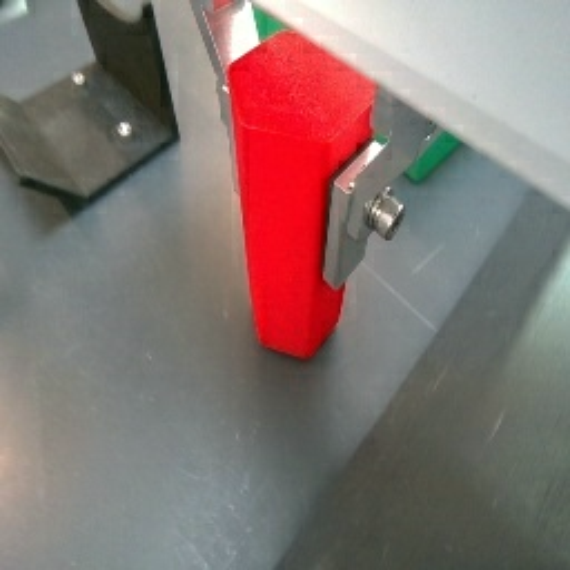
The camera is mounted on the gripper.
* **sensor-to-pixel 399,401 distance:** 158 mm
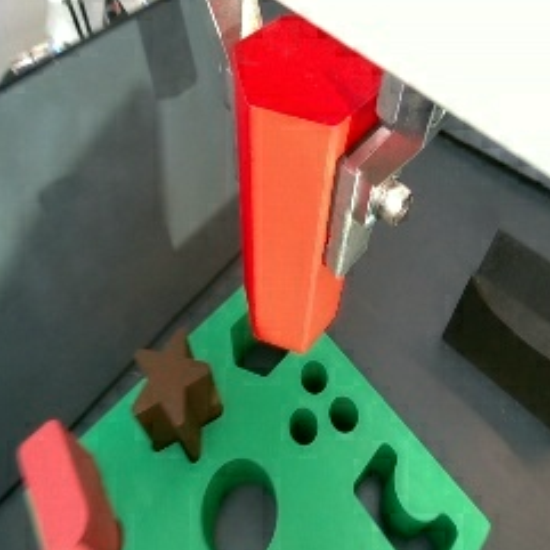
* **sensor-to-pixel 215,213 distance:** 393 mm
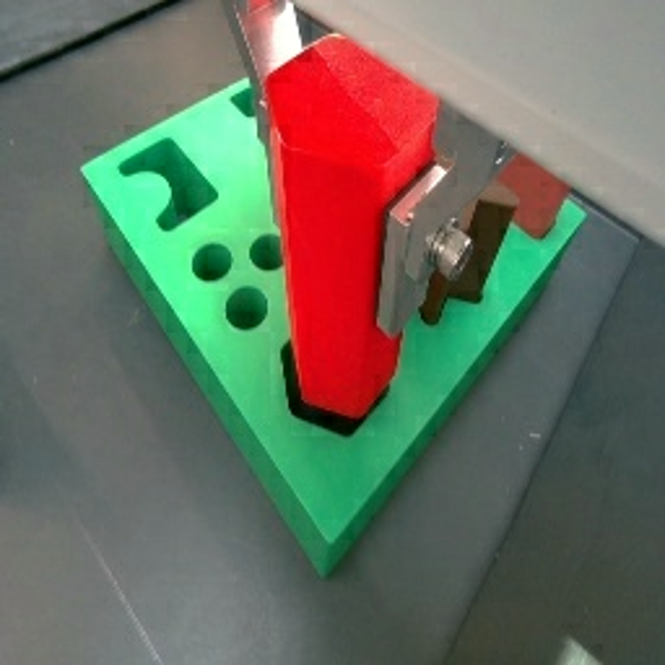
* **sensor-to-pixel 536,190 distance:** 232 mm
